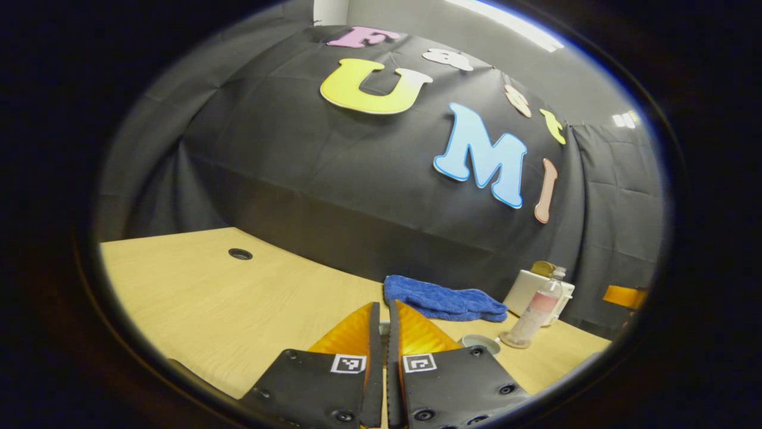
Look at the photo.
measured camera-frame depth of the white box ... 46.7 cm
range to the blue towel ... 38.9 cm
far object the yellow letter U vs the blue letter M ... the blue letter M
